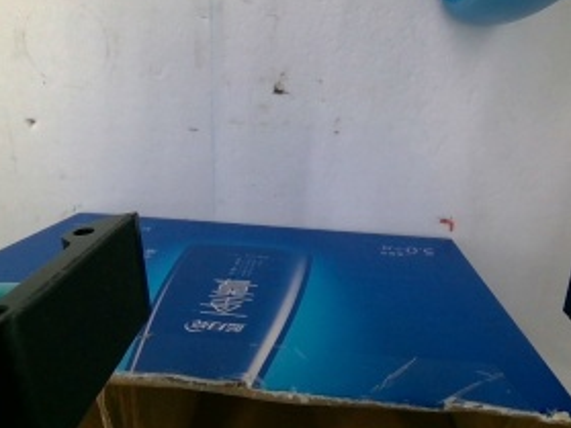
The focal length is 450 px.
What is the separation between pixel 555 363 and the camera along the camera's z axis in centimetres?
30.0

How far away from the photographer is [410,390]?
0.447 ft

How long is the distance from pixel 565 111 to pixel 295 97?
0.535 feet

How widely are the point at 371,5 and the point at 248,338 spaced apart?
19.6 centimetres

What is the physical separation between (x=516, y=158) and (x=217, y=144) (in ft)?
0.608

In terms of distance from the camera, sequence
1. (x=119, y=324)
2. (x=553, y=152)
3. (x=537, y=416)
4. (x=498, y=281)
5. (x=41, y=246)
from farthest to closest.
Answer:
(x=498, y=281) → (x=553, y=152) → (x=41, y=246) → (x=537, y=416) → (x=119, y=324)

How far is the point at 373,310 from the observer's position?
0.606ft

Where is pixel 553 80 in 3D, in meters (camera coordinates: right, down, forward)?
(0.159, -0.079, 0.252)

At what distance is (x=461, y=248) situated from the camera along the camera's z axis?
0.930 ft

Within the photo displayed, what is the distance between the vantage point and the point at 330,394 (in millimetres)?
133

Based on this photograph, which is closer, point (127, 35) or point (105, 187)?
point (127, 35)

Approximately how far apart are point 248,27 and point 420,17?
0.099 m

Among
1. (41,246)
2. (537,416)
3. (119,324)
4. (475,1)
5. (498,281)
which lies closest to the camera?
(119,324)

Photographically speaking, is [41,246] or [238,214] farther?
[238,214]

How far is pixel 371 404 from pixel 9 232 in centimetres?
27.5

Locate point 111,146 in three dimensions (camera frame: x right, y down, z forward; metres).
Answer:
(-0.107, -0.042, 0.285)

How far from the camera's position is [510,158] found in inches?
10.46

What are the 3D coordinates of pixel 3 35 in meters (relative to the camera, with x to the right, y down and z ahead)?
(-0.165, -0.104, 0.273)

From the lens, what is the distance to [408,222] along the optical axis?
0.924 feet

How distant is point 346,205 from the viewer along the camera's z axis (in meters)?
0.282

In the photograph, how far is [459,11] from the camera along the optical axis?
23.6 centimetres

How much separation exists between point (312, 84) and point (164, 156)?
0.333ft

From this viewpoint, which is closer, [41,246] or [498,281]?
[41,246]
